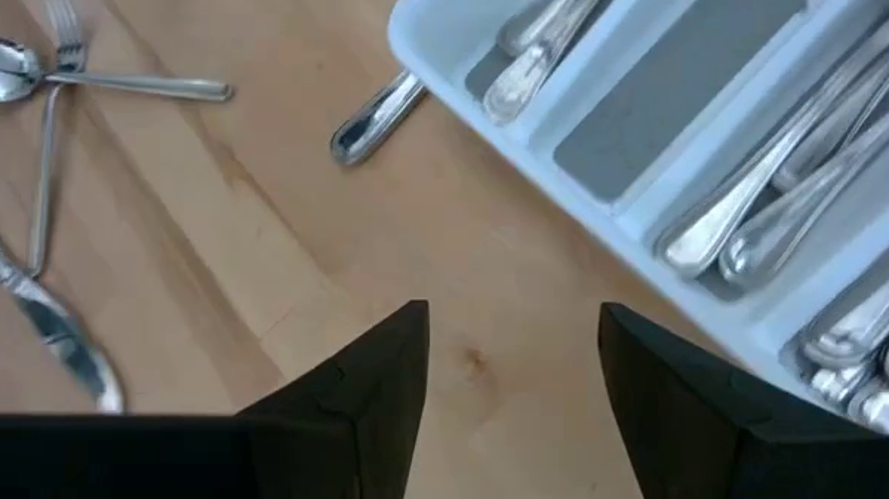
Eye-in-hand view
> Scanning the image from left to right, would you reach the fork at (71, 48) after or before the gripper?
Before
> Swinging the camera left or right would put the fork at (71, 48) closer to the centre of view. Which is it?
Left
